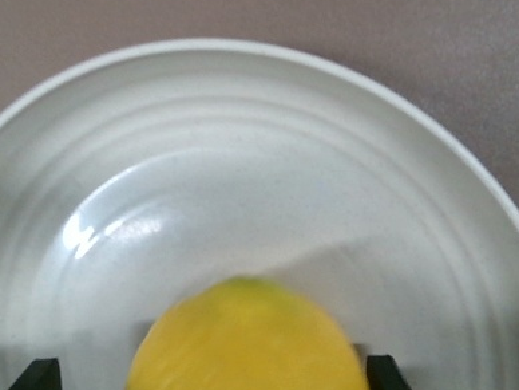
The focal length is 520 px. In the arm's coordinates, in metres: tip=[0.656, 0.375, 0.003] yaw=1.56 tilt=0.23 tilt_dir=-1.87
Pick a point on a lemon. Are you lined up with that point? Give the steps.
Lemon: pixel (246, 387)
Going straight down, the gripper lands at: (215, 363)
Error right in the image ≈ 0.019 m
Error up in the image ≈ 0.011 m (measured in the arm's xy plane; from this camera angle, the point appears below the landing spot)
Image right, in the arm's axes = (cos(yaw), sin(yaw)) = (cos(1.56), sin(1.56)) = (0.011, 1.000)
Image up, in the arm's axes = (-sin(yaw), cos(yaw)) = (-1.000, 0.011)
Move = error right × image right + error up × image up = 0.019 × (0.011, 1.000) + 0.011 × (-1.000, 0.011) = (-0.011, 0.019) m
New position = tip + move = (0.656, 0.375) + (-0.011, 0.019) = (0.645, 0.394) m
Length of the move = √((-0.011)² + 0.019²) = 0.022 m
Lined up (within 0.02 m)? 0.022 ≥ 0.02, so no
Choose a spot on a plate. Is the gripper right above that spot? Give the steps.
Plate: pixel (221, 158)
Going straight down, the gripper lands at: (215, 363)
Error right in the image ≈ 0.003 m
Error up in the image ≈ 0.065 m
Image right, in the arm's axes = (cos(yaw), sin(yaw)) = (cos(1.56), sin(1.56)) = (0.011, 1.000)
Image up, in the arm's axes = (-sin(yaw), cos(yaw)) = (-1.000, 0.011)
Move = error right × image right + error up × image up = 0.003 × (0.011, 1.000) + 0.065 × (-1.000, 0.011) = (-0.065, 0.004) m
New position = tip + move = (0.656, 0.375) + (-0.065, 0.004) = (0.591, 0.379) m
Length of the move = √((-0.065)² + 0.004²) = 0.065 m
Lined up (within 0.02 m)? 0.065 ≥ 0.02, so no
